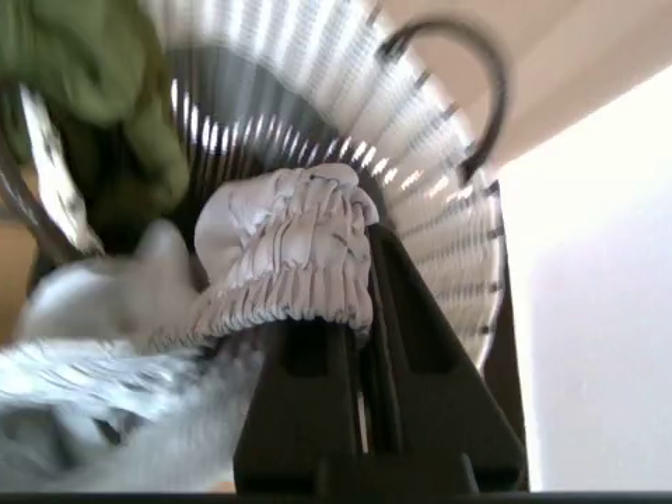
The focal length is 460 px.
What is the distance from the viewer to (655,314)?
63.9 centimetres

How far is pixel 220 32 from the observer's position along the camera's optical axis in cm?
50.4

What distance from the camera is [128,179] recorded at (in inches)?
14.80

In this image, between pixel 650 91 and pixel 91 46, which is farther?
pixel 650 91

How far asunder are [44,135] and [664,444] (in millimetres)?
756

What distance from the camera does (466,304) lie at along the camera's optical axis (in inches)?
15.25

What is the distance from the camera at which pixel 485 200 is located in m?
0.39

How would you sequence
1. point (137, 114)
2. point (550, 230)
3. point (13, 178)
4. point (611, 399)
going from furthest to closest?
point (550, 230)
point (611, 399)
point (137, 114)
point (13, 178)

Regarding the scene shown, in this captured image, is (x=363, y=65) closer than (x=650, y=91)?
Yes

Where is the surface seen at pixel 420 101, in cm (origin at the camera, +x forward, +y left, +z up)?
(41.3, -7.6, 13.5)

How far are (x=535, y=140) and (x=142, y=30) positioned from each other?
2.427 feet

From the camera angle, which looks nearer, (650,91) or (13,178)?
(13,178)

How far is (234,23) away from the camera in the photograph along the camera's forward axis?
0.49 m

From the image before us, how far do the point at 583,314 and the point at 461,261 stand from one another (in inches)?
17.78

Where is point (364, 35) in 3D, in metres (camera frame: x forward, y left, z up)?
(0.417, -0.026, 0.198)

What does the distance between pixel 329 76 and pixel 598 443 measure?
640 millimetres

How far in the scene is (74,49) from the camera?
9.81 inches

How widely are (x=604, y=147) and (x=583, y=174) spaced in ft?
0.17

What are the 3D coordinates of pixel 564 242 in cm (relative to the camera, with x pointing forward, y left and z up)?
(79.3, -39.2, 1.5)

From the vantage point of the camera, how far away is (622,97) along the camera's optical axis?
722 millimetres

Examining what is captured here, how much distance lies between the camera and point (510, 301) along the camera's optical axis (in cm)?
88.3

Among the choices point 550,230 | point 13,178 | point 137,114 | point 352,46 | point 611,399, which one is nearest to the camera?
point 13,178

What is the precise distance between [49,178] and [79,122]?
57mm
